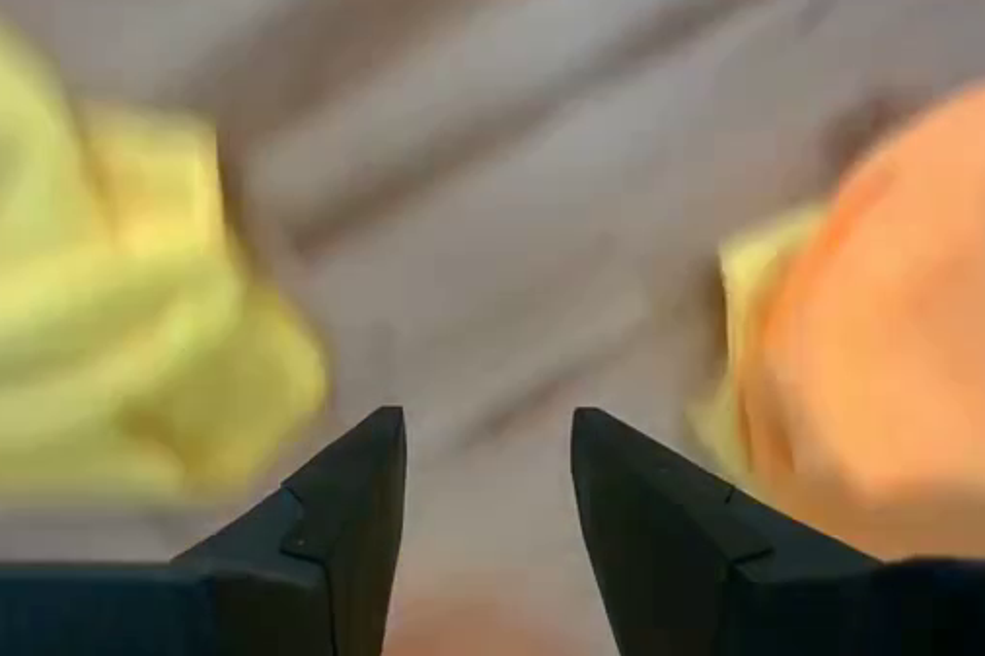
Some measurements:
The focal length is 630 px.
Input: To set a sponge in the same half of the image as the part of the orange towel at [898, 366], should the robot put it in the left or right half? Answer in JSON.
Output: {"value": "right"}
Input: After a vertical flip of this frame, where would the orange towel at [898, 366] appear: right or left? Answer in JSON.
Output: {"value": "right"}
